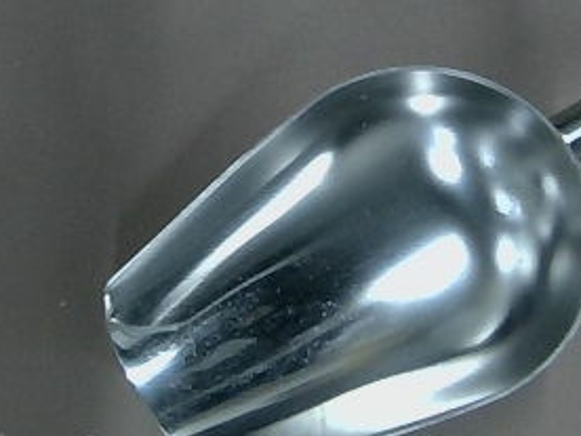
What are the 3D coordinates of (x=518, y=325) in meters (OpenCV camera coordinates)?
(0.065, 0.030, 0.286)

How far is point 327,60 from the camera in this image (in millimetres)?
310

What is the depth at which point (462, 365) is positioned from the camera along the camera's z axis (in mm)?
292

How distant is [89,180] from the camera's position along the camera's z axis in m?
0.307

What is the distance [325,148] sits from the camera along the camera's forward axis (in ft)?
0.943

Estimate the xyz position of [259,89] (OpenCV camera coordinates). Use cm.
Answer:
(-1.0, -4.1, 30.8)

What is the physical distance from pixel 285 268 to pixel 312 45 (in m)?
0.072

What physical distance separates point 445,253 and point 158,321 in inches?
3.48

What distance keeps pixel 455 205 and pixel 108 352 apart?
117mm

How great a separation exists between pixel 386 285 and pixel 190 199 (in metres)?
0.067

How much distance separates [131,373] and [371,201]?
0.091m

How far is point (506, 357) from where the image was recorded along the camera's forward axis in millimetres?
285

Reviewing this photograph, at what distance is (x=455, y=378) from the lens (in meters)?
0.291

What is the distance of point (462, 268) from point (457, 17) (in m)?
0.081

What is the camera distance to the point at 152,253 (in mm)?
292

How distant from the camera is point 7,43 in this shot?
303 millimetres

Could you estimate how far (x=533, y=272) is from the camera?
11.24 inches

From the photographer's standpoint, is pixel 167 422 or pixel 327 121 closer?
pixel 327 121

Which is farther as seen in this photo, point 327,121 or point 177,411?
point 177,411

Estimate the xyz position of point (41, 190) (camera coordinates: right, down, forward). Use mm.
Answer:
(-79, -9, 306)
